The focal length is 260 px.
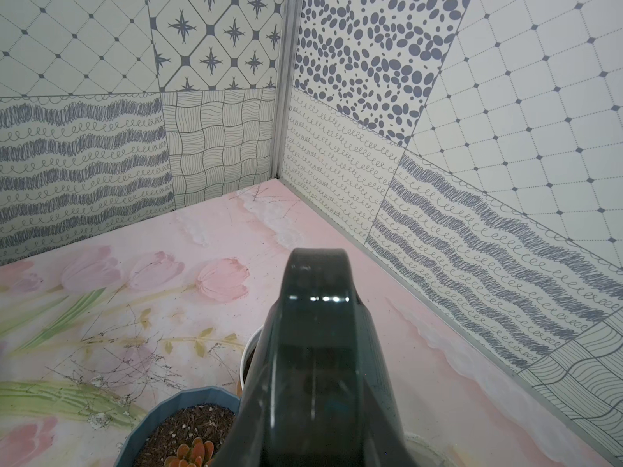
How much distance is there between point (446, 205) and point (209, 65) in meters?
0.59

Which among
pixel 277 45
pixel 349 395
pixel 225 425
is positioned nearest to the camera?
pixel 349 395

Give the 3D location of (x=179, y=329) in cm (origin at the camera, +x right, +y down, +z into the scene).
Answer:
(-23.4, 15.8, 46.3)

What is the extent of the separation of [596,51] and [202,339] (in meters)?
0.69

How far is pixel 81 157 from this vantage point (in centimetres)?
51.0

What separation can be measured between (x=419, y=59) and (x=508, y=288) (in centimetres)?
43.9

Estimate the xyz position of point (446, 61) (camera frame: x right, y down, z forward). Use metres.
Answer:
(0.238, -0.283, 0.457)

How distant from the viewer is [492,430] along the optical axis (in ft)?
1.49

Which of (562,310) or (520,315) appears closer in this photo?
(562,310)

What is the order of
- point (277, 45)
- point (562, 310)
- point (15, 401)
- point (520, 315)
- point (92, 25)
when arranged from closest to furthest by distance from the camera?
point (15, 401), point (92, 25), point (562, 310), point (520, 315), point (277, 45)

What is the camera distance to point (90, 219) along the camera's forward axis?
58.6cm

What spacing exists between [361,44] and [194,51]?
0.35 metres

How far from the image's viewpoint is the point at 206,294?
1.708 ft

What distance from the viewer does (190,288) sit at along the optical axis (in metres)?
0.52

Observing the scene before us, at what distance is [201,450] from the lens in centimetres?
27.1

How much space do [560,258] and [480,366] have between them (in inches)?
9.51

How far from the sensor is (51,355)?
0.40 metres

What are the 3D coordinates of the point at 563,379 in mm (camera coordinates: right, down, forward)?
(467, 252, 496)

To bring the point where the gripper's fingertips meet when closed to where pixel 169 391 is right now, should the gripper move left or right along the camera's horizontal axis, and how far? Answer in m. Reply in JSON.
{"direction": "left", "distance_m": 0.213}

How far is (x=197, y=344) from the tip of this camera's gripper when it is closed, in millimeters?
425

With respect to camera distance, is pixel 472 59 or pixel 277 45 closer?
pixel 472 59

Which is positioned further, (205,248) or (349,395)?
(205,248)

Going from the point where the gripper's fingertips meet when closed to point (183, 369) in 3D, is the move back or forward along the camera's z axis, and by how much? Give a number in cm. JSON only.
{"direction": "forward", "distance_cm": 32.3}

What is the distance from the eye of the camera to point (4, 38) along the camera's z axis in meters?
0.37

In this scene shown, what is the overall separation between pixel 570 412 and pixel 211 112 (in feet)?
3.16

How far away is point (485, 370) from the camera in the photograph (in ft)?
1.73

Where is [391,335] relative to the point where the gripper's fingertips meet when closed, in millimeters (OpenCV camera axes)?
(163, 145, 445)
